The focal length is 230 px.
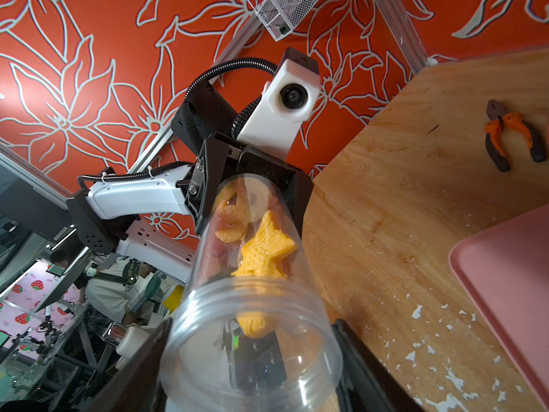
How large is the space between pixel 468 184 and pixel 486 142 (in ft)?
0.236

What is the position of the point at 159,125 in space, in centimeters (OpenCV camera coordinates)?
(-33.9, -22.0, 64.3)

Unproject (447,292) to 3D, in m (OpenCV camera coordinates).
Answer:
(0.226, 0.106, 0.329)

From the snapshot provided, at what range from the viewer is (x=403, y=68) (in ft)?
2.443

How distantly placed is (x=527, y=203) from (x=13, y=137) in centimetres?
108.9

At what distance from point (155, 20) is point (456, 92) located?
73.4 centimetres

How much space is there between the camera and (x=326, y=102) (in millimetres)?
730

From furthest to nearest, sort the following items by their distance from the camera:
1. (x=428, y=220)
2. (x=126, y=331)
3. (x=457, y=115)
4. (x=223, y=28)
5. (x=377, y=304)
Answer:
1. (x=126, y=331)
2. (x=223, y=28)
3. (x=457, y=115)
4. (x=428, y=220)
5. (x=377, y=304)

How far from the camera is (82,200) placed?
36.5 centimetres

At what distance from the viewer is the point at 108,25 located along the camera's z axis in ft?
1.742

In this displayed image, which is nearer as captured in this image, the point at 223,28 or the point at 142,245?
the point at 142,245

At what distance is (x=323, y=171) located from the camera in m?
0.747

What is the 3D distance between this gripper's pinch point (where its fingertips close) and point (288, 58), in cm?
16.5

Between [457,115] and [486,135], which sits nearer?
[486,135]

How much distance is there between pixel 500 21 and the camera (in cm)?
51.3

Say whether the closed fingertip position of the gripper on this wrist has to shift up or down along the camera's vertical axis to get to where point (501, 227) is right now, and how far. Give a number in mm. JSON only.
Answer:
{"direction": "up", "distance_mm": 23}

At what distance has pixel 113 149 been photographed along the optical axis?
638 millimetres

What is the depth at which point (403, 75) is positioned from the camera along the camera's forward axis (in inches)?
29.62

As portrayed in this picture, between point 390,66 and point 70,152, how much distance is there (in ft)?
3.238

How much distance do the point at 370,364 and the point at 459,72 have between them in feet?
2.422

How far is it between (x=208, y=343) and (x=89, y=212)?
1.385ft

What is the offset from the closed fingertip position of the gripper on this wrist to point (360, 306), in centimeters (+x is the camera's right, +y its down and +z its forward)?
(14.6, 10.4, 30.1)

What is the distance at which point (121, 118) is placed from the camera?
61.3cm

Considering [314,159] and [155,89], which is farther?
[314,159]

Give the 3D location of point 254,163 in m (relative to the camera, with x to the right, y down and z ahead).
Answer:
(-0.018, -0.035, 0.201)

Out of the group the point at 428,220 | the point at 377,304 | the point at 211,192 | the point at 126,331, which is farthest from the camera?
the point at 126,331

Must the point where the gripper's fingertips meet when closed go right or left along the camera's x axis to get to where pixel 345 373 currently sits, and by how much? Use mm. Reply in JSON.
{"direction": "right", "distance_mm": 33}
